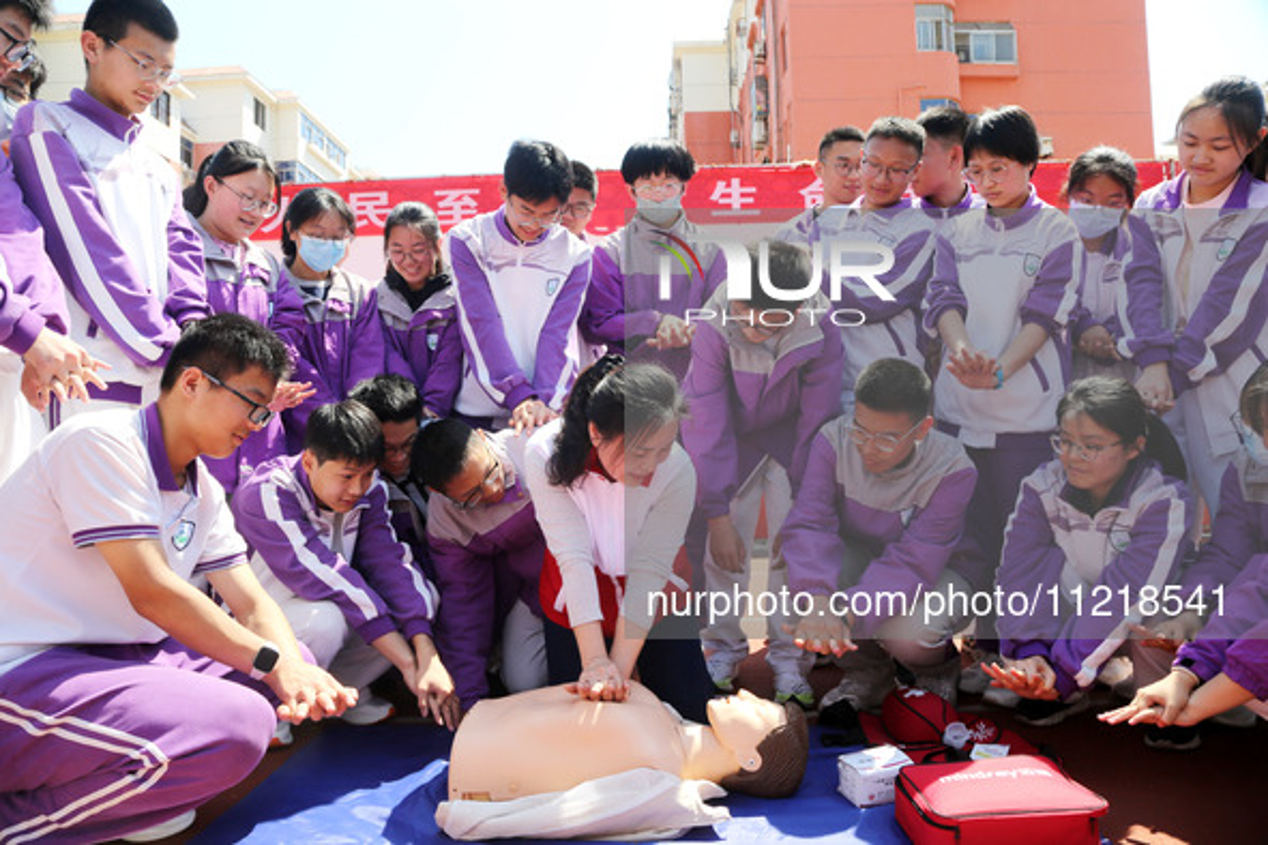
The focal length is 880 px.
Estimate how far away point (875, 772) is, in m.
2.242
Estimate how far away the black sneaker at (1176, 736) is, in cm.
256.1
